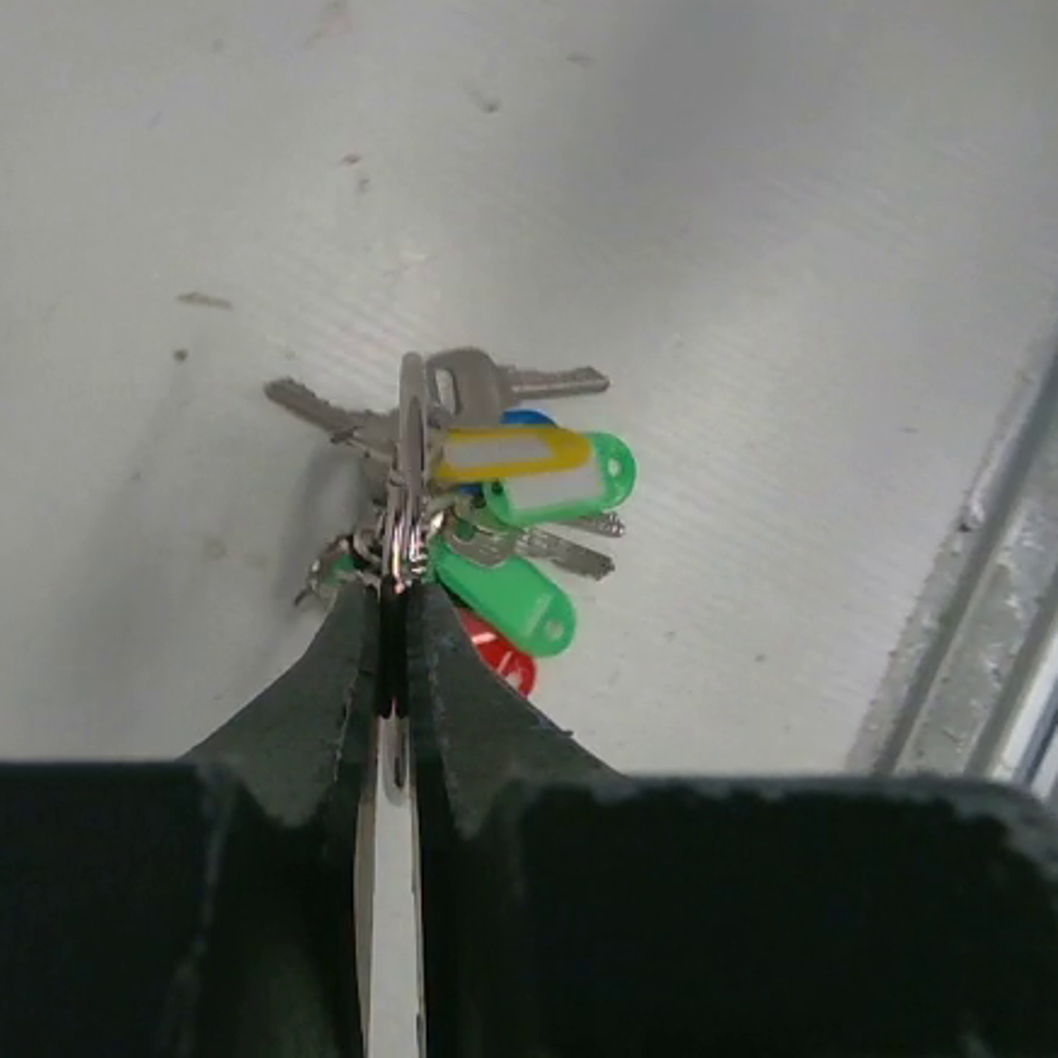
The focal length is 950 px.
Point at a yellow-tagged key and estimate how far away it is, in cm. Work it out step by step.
Pixel: (512, 451)
Edges: (438, 458), (590, 450)
Span in the image = √((590 - 438)² + (458 - 450)²) = 152 px
Physical span ≈ 4.0 cm
Distance from the camera = focal length × physical span / span in the image = 950 × 4.0 / 152 = 25.0 cm
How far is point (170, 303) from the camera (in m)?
0.260
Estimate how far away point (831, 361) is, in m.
0.283
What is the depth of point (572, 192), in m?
0.272
